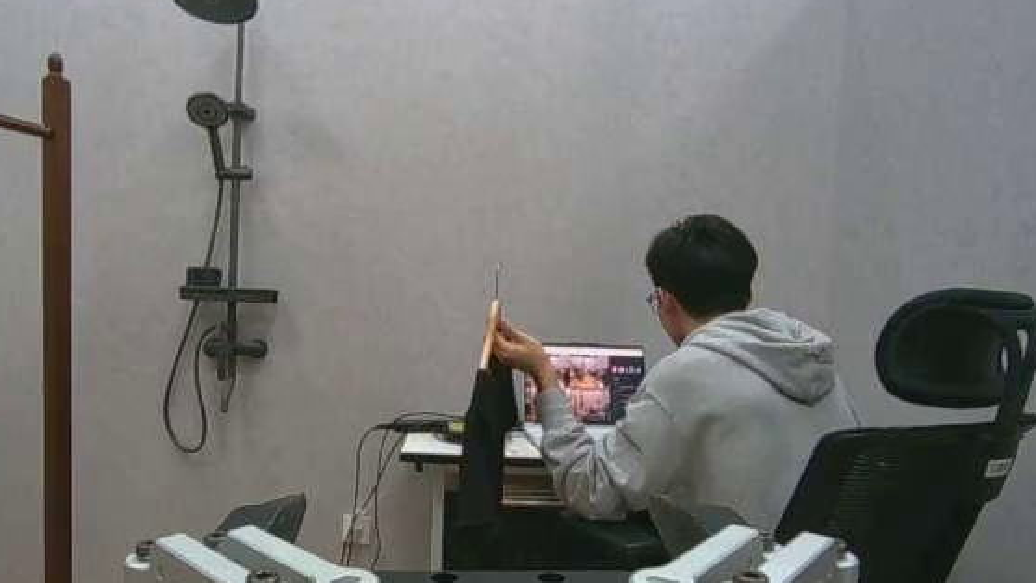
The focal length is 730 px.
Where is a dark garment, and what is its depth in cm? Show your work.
Pixel: (492, 414)
Edges: (471, 526), (501, 365)
Size in the image = √((501 − 471)² + (526 − 365)²) = 164 px
True size ≈ 28.9 cm
Distance from the camera = focal length × true size ÷ size in the image = 730 × 28.9 ÷ 164 = 128.6 cm
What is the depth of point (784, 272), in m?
2.198
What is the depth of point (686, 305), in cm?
133.2
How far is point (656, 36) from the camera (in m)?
2.181
